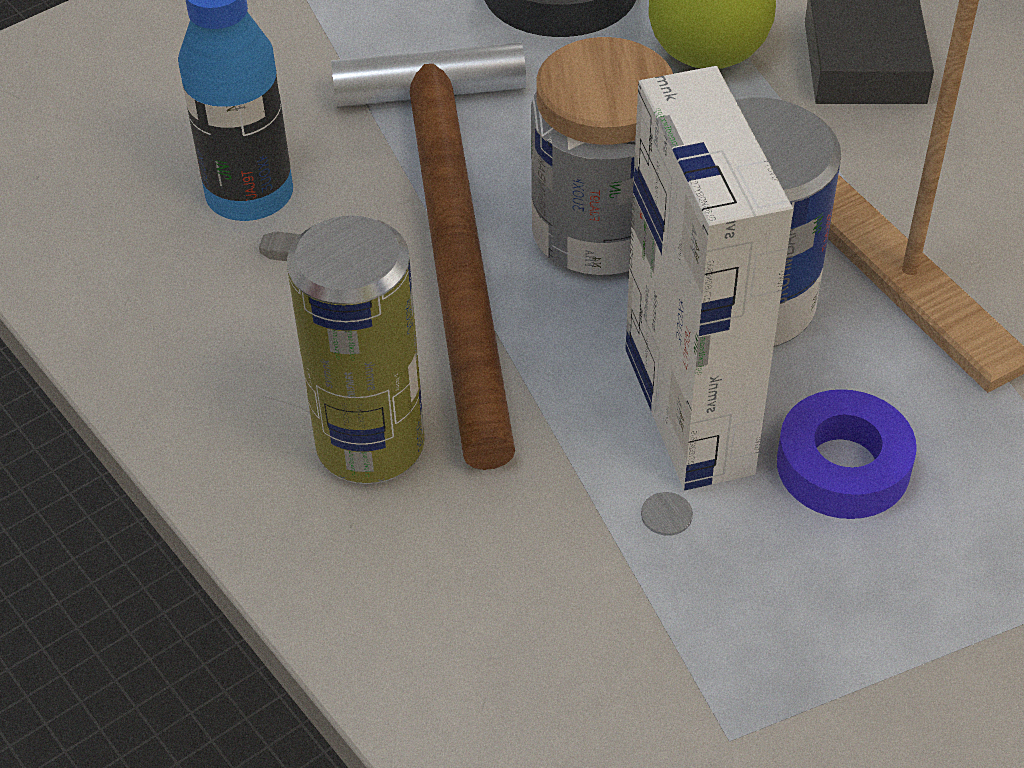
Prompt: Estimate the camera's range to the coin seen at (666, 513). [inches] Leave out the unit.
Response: 33.2

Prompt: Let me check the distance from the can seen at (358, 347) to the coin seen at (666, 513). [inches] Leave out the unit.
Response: 6.7

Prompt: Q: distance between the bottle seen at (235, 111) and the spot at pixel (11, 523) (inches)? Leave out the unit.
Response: 47.8

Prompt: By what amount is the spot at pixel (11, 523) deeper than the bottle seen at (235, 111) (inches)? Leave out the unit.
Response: 43.2

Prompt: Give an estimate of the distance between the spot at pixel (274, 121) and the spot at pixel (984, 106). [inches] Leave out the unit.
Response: 16.0

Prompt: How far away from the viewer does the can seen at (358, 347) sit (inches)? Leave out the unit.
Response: 30.7

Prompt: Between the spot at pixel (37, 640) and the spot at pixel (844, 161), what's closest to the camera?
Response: spot at pixel (844, 161)

